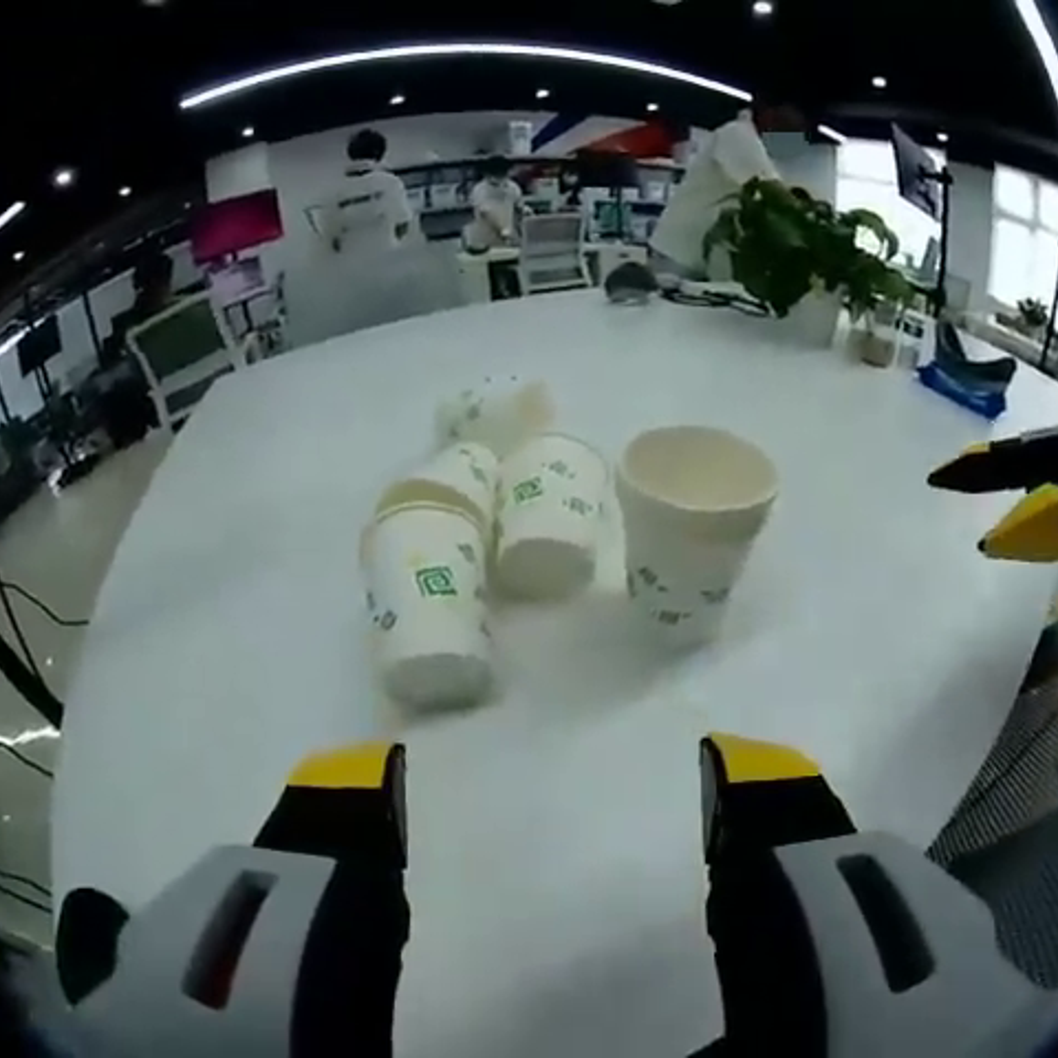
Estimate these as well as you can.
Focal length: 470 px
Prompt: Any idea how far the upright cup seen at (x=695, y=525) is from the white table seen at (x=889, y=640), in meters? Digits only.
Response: 0.169

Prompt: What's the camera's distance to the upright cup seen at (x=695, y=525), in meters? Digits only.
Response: 0.176

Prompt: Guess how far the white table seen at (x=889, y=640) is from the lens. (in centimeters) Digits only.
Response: 22.0

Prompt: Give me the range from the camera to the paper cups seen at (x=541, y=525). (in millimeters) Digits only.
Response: 242

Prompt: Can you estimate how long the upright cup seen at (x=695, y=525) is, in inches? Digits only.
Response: 4.4

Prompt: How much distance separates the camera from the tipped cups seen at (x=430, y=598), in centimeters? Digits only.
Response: 20.0

